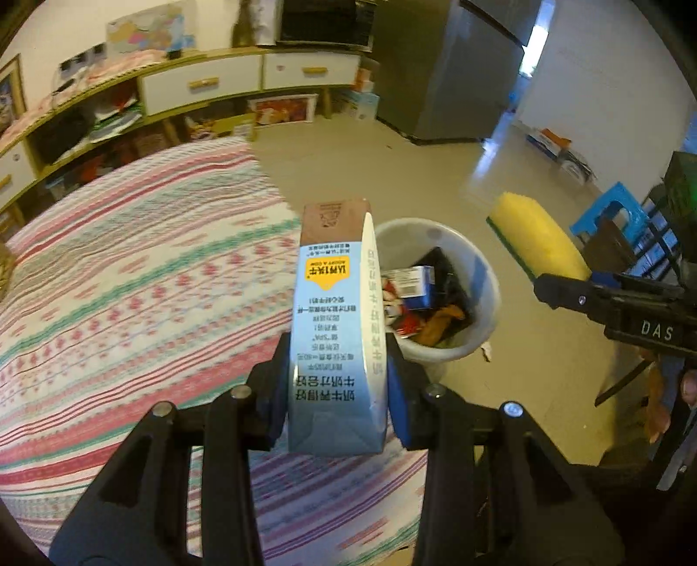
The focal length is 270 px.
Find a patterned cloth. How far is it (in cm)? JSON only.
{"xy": [151, 288], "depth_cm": 21.1}
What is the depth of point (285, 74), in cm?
87.2
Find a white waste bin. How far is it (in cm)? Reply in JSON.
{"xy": [405, 240], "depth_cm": 34.9}
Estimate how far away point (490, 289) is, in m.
0.296
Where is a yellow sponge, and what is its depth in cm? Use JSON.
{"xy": [536, 240], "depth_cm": 13.8}
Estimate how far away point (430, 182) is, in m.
0.990
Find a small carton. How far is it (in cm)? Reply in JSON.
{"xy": [337, 380], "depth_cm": 9.2}
